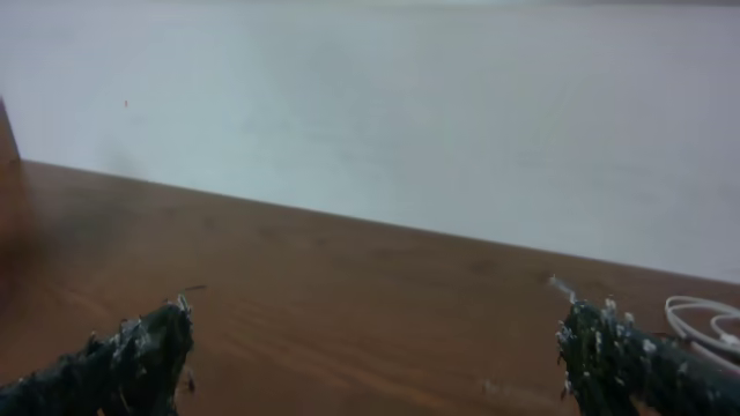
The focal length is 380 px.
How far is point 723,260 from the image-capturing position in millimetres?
539

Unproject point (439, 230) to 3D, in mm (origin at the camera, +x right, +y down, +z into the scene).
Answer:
(126, 41, 645)

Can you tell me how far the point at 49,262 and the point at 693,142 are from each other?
884 mm

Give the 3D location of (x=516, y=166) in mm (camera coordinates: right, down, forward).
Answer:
(229, -61, 574)

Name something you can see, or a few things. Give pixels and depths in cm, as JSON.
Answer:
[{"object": "pale wall", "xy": [370, 105], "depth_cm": 60.3}]

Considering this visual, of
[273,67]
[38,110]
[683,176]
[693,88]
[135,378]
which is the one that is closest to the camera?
[135,378]

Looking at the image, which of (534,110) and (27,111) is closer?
(534,110)

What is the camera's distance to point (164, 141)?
74.3 cm

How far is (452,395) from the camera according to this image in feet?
1.12

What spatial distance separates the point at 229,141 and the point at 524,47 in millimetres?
519

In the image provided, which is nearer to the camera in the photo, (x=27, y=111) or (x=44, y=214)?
(x=44, y=214)

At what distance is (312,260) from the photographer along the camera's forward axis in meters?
0.54

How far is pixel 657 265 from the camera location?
567 millimetres

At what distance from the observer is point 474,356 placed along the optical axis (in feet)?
1.27

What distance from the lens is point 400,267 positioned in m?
0.54

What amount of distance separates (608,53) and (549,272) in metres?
0.31

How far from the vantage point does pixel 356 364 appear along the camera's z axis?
0.37m

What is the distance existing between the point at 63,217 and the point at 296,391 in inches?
21.75
